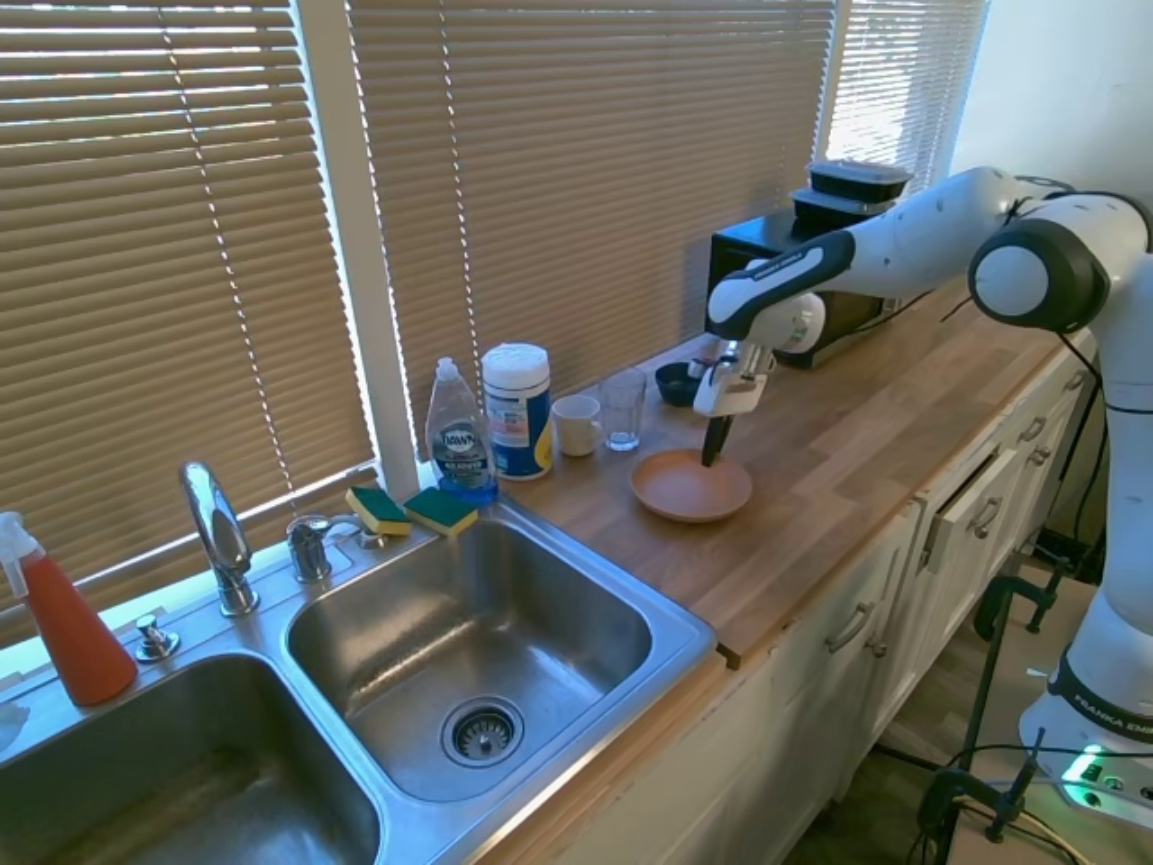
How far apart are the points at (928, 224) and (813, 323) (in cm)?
26.3
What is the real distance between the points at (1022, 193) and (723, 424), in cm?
54.9
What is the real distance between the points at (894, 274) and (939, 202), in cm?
9.4
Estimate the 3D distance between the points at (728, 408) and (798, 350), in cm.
15.1
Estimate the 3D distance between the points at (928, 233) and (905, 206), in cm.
5.6
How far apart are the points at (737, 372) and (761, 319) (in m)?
0.155
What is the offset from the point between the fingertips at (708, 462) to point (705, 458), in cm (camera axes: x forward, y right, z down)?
-0.7, -0.7, -0.6
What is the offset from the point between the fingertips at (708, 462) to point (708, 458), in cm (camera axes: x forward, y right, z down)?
-1.2, -0.2, -0.7
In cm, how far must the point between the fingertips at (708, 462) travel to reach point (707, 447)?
3.0
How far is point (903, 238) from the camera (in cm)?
82.8
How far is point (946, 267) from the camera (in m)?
0.815
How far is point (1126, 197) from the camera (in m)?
0.732
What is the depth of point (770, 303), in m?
0.968
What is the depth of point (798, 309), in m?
1.037
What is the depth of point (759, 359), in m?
1.148
